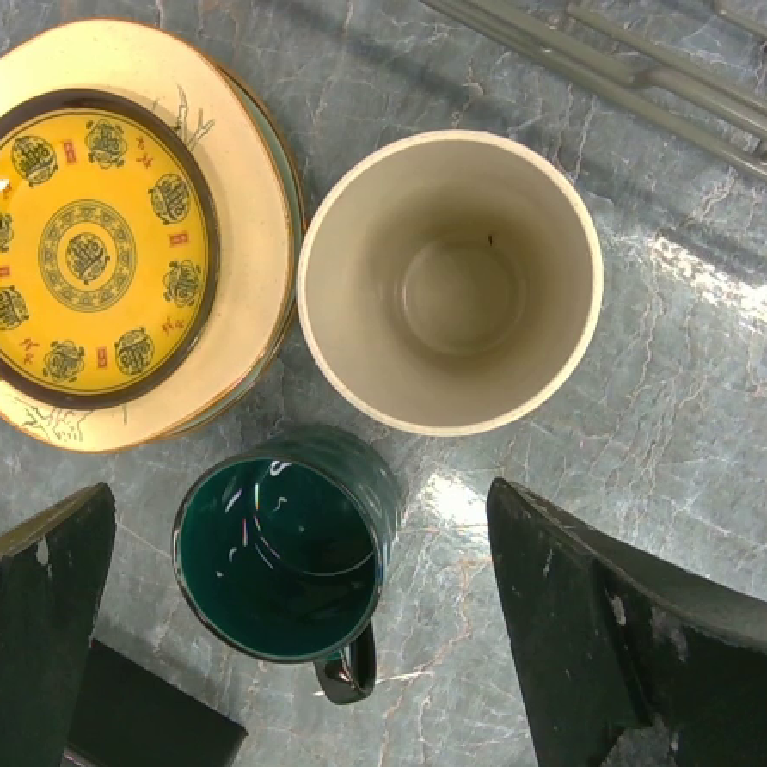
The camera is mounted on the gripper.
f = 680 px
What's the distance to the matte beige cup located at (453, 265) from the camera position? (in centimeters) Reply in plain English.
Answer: The distance between the lens and the matte beige cup located at (453, 265) is 31.4 centimeters.
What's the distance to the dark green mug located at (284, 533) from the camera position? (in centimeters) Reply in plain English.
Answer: The distance between the lens and the dark green mug located at (284, 533) is 35.3 centimeters.
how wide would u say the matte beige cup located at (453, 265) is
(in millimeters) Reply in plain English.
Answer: For the matte beige cup located at (453, 265), the width is 85 millimeters.
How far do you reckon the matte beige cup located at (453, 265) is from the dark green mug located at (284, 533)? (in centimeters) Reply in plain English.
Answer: The dark green mug located at (284, 533) lies at a distance from the matte beige cup located at (453, 265) of about 15.9 centimeters.
